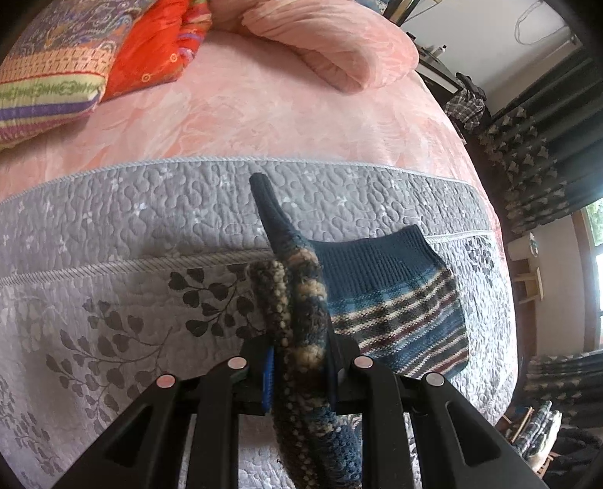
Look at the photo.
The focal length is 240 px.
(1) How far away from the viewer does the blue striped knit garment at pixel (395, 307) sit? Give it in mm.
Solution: ~316 millimetres.
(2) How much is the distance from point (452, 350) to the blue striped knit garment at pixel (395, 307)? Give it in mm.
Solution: ~167 millimetres.
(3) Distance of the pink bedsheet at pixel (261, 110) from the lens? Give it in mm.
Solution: ~386 millimetres.
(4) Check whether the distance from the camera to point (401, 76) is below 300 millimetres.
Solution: No.
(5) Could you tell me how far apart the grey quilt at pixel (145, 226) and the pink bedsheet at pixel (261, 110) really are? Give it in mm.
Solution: ~286 millimetres.
